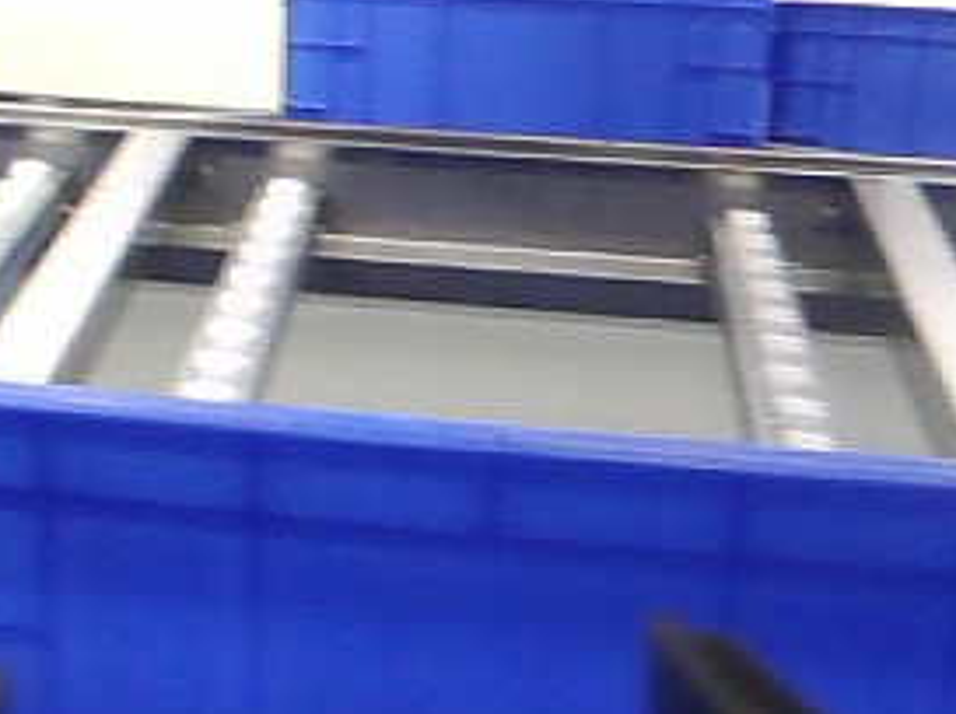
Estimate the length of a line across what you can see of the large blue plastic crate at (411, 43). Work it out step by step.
True size ≈ 39.7 cm
Opposite edges: (288, 37), (768, 60)
Apparent size = √((768 − 288)² + (60 − 37)²) = 481 px
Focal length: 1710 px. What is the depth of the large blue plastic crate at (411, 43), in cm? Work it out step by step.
Distance from the camera = focal length × true size ÷ apparent size = 1710 × 39.7 ÷ 481 = 141.1 cm
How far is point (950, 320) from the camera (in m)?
0.89
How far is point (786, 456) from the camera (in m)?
0.48
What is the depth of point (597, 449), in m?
0.48
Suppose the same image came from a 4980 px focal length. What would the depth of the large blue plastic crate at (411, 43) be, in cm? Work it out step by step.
Distance from the camera = focal length × true size ÷ apparent size = 4980 × 39.7 ÷ 481 = 411.0 cm
